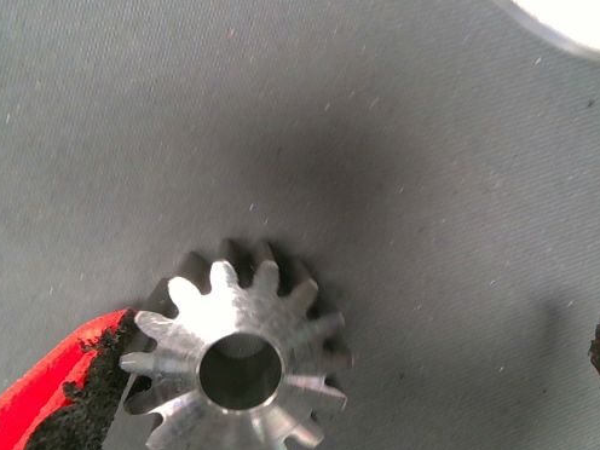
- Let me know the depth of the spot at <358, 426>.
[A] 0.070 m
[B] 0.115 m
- [B] 0.115 m
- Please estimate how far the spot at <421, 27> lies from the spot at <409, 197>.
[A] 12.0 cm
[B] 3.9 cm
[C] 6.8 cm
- [B] 3.9 cm
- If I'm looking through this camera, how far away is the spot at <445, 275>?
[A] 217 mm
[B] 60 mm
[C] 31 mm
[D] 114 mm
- [D] 114 mm
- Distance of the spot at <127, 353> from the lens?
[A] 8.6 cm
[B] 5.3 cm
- [A] 8.6 cm
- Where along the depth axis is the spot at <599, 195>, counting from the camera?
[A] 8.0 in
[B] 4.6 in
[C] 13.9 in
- [B] 4.6 in
